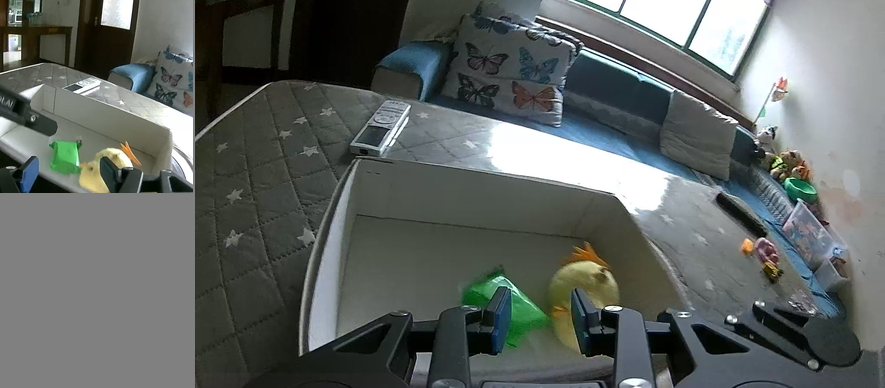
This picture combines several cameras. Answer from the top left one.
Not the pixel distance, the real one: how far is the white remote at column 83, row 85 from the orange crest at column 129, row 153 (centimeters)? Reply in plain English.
Straight-line distance, the white remote at column 83, row 85 to the orange crest at column 129, row 153: 33.3 centimeters.
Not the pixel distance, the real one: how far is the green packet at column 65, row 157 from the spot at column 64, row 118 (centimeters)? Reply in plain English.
Straight-line distance, the green packet at column 65, row 157 to the spot at column 64, row 118: 14.8 centimeters.
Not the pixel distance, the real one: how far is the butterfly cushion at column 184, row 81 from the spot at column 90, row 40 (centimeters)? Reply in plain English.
Straight-line distance, the butterfly cushion at column 184, row 81 to the spot at column 90, row 40: 158.8 centimeters.
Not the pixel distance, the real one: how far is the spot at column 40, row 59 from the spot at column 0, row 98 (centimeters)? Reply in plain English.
Straight-line distance, the spot at column 40, row 59 to the spot at column 0, row 98: 305.7 centimeters.
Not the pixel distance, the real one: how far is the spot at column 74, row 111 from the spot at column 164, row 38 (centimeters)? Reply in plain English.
Straight-line distance, the spot at column 74, row 111 to the spot at column 164, row 38: 177.3 centimeters.
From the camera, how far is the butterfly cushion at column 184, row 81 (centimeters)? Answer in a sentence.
The camera sees the butterfly cushion at column 184, row 81 at a depth of 142.2 centimeters.
